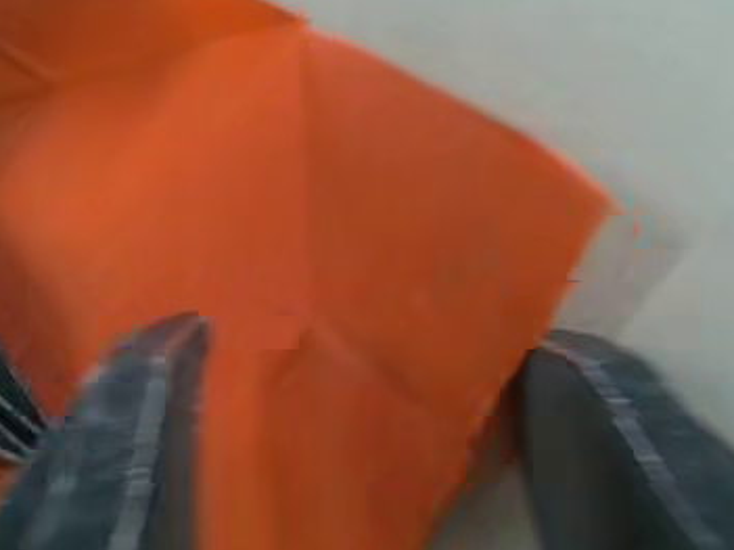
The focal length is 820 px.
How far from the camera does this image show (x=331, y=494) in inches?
4.03

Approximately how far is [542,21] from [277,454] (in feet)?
0.247

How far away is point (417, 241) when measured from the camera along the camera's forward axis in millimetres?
112

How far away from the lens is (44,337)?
4.80 inches

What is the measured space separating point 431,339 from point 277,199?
33mm

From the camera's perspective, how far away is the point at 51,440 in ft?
0.226

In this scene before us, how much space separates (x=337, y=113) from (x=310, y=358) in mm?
39

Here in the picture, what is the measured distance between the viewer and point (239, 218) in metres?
0.123

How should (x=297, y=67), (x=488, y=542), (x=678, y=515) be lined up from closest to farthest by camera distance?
(x=678, y=515)
(x=488, y=542)
(x=297, y=67)

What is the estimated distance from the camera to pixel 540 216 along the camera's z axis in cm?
10.9

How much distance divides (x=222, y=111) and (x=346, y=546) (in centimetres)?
7.1

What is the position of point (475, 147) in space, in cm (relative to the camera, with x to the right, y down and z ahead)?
(1.5, -1.8, 11.7)

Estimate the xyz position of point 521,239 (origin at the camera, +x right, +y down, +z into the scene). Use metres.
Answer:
(0.020, -0.005, 0.109)

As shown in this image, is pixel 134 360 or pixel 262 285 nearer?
pixel 134 360

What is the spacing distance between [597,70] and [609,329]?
40 millimetres

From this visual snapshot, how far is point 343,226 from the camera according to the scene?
4.57 inches

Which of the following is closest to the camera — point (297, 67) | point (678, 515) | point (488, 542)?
point (678, 515)

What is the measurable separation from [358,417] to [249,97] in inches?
2.24

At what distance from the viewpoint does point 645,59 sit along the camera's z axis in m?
0.118

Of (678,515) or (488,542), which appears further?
(488,542)

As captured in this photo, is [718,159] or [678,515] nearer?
[678,515]

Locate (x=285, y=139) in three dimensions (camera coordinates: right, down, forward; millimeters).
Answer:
(-13, -21, 126)

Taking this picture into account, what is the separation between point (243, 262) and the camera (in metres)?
0.119
